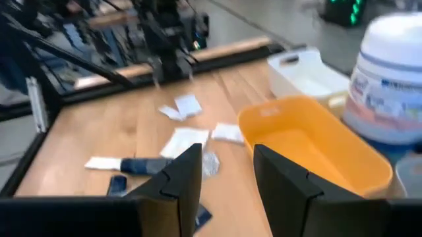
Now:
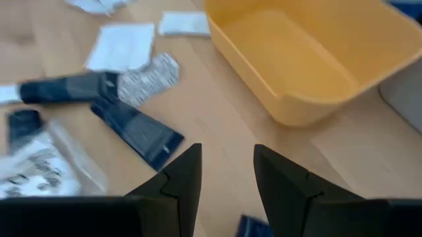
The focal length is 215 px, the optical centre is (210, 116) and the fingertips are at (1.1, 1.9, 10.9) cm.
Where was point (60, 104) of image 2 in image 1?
[140, 176]
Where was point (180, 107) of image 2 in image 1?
[214, 193]
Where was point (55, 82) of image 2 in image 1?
[141, 161]
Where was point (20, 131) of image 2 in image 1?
[114, 189]
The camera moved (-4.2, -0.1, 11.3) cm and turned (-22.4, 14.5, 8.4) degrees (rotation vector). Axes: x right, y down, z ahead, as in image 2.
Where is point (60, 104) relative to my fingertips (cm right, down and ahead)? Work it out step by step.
Match in image 1: (140, 176)
Lens distortion: small, but the point shifts too little to triangulate reliably
Depth by eye ≈ 25.9 cm
Right of the camera = (x − centre x) × depth ÷ focal length = (60 − 210) × 25.9 ÷ 215 = -18.1 cm
Down from the camera = (y − centre y) × depth ÷ focal length = (104 − 116) × 25.9 ÷ 215 = -1.4 cm
Offset = (right, down, depth) − fingertips = (-18.1, -1.4, 25.9) − (1.1, 1.9, 10.9) = (-19.2, -3.3, 15.0) cm
If I closed now, would that point be between the fingertips? no
